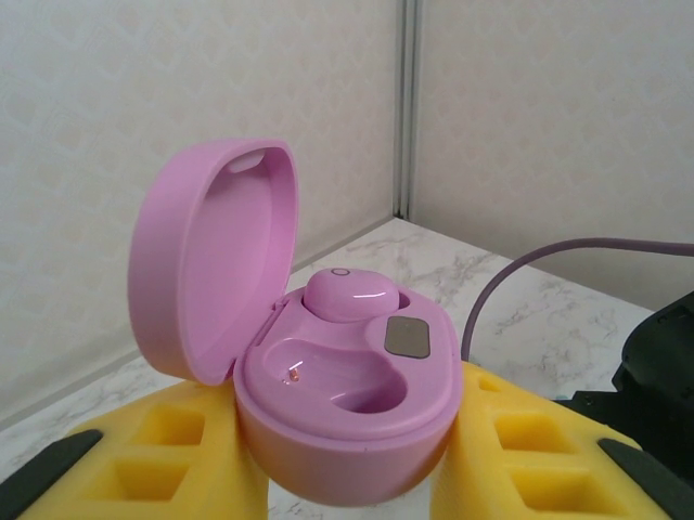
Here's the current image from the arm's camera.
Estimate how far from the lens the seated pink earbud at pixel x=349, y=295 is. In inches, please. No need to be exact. Along the camera's viewing axis, the seated pink earbud at pixel x=349, y=295 is 4 inches out.
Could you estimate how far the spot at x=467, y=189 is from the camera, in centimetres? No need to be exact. The spot at x=467, y=189 has a depth from the camera of 85 centimetres.
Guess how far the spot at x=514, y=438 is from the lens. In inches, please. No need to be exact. Along the camera's viewing axis, the spot at x=514, y=438 is 3 inches out.
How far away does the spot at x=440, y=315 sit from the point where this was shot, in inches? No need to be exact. Relative to the camera, the spot at x=440, y=315 sits at a depth of 4 inches.
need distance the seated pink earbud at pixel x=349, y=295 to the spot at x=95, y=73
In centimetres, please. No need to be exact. The distance of the seated pink earbud at pixel x=349, y=295 from the spot at x=95, y=73 is about 50 centimetres.
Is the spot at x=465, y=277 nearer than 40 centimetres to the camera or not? no
